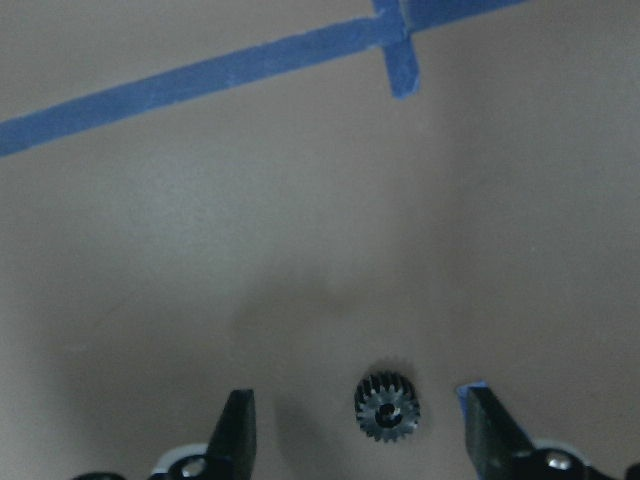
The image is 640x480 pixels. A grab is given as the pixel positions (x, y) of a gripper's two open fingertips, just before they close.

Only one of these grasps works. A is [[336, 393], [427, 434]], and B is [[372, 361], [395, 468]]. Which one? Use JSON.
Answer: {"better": "A", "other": "slips"}

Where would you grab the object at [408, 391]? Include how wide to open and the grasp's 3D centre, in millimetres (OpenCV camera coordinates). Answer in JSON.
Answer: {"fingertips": [[338, 398], [432, 415]], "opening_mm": 34, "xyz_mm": [22, 58, 164]}

